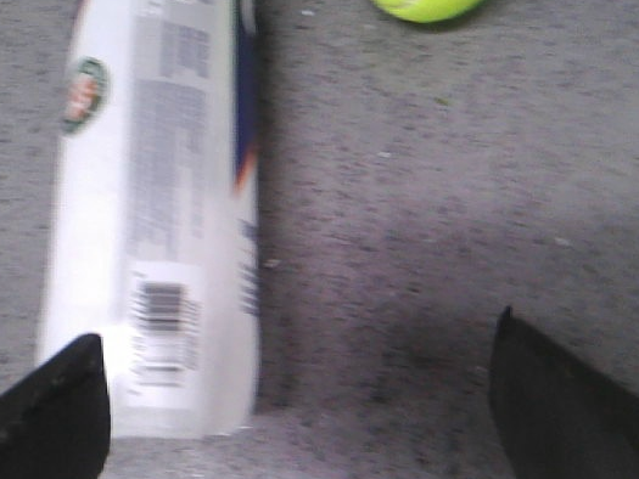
**Question:** The spot at [576, 61] closer than 13 cm to the lens?
**Answer:** No

**Question:** Distance from camera: which is greater, the spot at [128, 229] or the spot at [330, 423]?
**Answer:** spot at [330, 423]

**Question:** Answer this for the image: the spot at [555, 382] closer to the camera than the spot at [426, 297]?
**Answer:** Yes

**Question:** What distance is the spot at [399, 83] from the camera at, in centimetres? Leave out the unit.
**Answer:** 28.3

**Question:** Give the depth of the spot at [244, 384] relative to the camera. Answer in centimetres. Leave out the unit.
**Answer:** 21.2

